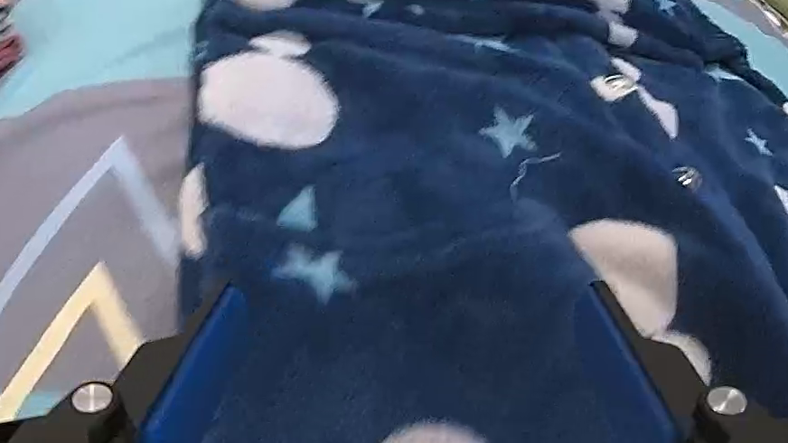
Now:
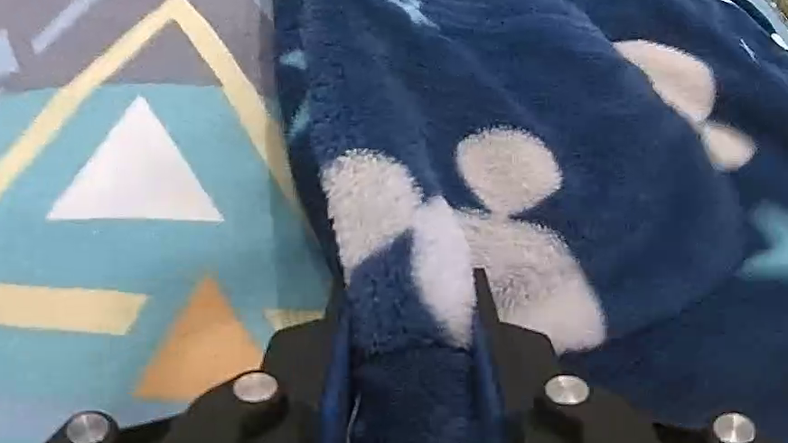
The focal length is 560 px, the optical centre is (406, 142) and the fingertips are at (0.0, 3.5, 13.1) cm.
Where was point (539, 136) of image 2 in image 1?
[469, 421]
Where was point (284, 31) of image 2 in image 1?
[189, 329]
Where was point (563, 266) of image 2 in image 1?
out of view
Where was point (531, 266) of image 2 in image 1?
out of view
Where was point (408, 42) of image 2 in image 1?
[313, 328]
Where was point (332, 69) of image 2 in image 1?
[221, 399]
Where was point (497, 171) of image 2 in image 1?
out of view
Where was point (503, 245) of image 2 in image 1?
out of view
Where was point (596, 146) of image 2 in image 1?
[538, 424]
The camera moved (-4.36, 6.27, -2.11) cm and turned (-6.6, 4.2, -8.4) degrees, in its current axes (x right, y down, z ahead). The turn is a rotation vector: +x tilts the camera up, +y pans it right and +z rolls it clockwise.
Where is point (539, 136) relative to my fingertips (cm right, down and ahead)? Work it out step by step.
Match in image 1: (469, 421)
Lens distortion: too large to triangulate
Depth ≈ 16.5 cm
Right of the camera = (x - centre x) · depth / focal length = (539 - 406) · 16.5 / 560 = 3.9 cm
Down from the camera = (y - centre y) · depth / focal length = (136 - 142) · 16.5 / 560 = -0.2 cm
Offset = (right, down, depth) - fingertips = (3.9, -0.2, 16.5) - (0.0, 3.5, 13.1) = (3.9, -3.7, 3.4) cm
Between the fingers? no
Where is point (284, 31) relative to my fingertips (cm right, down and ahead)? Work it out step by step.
Match in image 1: (189, 329)
Lens distortion: too large to triangulate
Depth ≈ 17.3 cm
Right of the camera ≈ -3.9 cm
Down from the camera ≈ -3.6 cm
Offset = (right, down, depth) - fingertips = (-3.9, -3.6, 17.3) - (0.0, 3.5, 13.1) = (-3.9, -7.1, 4.2) cm
Between the fingers? no
